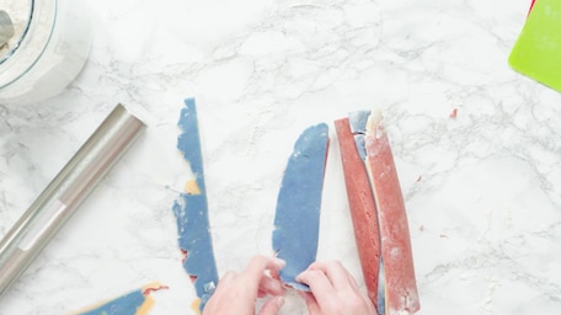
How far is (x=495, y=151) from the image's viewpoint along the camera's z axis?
837mm

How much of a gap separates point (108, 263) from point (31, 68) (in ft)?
1.06

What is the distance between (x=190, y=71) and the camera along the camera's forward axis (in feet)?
2.79

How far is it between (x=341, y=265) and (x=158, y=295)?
11.5 inches

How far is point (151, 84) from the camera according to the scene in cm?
86

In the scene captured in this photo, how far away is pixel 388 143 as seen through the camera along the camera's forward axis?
798mm

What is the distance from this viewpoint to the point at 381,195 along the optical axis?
0.78m

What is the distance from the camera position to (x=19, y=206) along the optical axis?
87 cm

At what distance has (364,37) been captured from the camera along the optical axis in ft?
2.74

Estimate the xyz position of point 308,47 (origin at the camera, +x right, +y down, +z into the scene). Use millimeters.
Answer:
(42, -168, 841)

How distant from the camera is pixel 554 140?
834mm

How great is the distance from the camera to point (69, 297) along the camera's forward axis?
0.88 m

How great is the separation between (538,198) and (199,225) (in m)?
0.52

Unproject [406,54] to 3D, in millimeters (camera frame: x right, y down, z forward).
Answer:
(192, -156, 835)

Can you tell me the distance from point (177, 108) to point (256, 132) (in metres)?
0.13

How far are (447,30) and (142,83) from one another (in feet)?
1.55

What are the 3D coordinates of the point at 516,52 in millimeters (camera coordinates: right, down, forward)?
(356, -159, 825)

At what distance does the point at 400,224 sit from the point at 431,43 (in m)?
0.28
